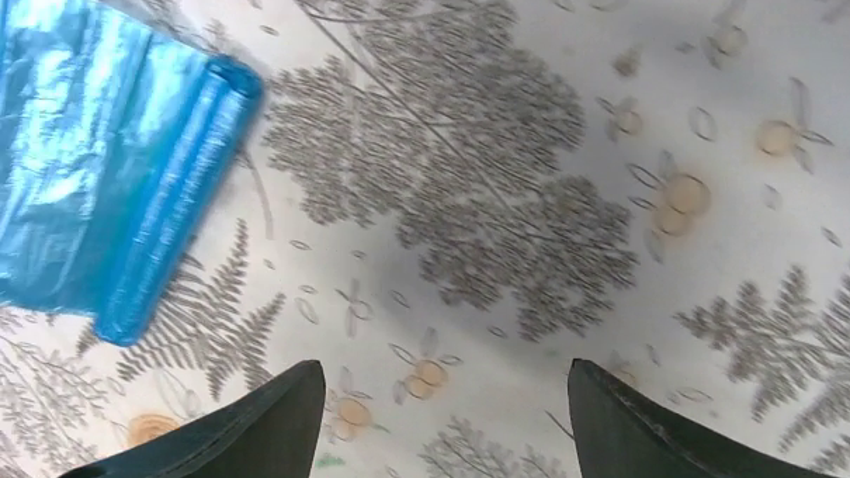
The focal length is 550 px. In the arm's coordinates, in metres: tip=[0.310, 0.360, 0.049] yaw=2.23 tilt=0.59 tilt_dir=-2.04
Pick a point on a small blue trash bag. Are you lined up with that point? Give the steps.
Small blue trash bag: at (122, 120)
Where the gripper would land: (472, 330)
Offset right in the picture: about -0.106 m
Offset up in the picture: about 0.064 m
Picture right, in the arm's axes = (cos(yaw), sin(yaw)) = (cos(2.23), sin(2.23)) = (-0.612, 0.790)
Picture up, in the arm's axes = (-sin(yaw), cos(yaw)) = (-0.790, -0.612)
Move = offset right * picture right + offset up * picture up = -0.106 * (-0.612, 0.790) + 0.064 * (-0.790, -0.612) = (0.014, -0.123) m
Goal = tip + move = (0.310, 0.360) + (0.014, -0.123) = (0.324, 0.237) m
Length of the move = sqrt(0.014^2 + (-0.123)^2) = 0.124 m
Lined up (within 0.02 m)? 0.124 >= 0.02, so no
